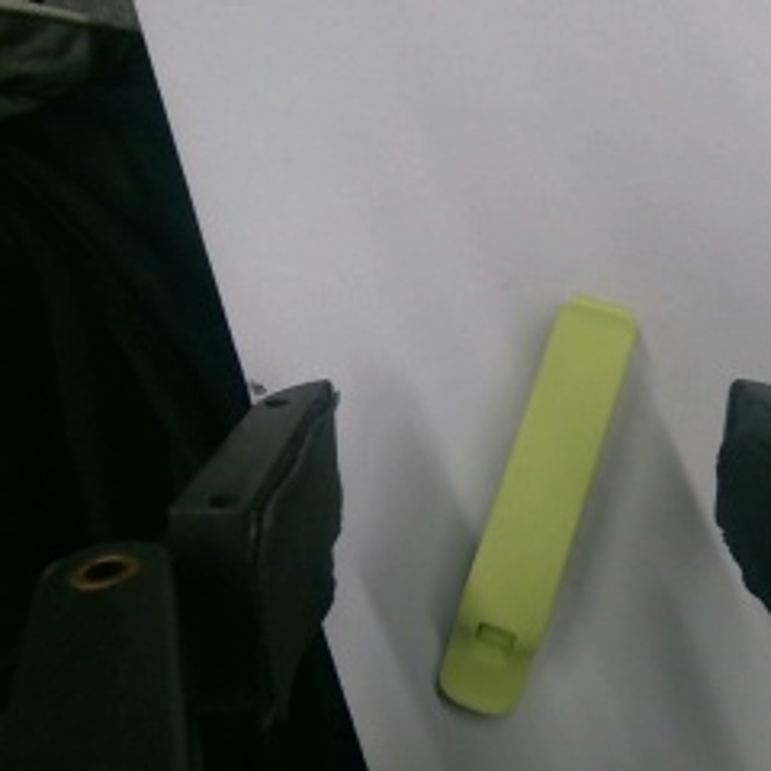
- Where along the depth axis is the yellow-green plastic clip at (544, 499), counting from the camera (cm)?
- Approx. 11 cm.
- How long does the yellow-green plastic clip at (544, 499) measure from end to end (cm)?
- Approx. 7 cm.
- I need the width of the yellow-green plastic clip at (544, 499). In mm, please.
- Approx. 14 mm.
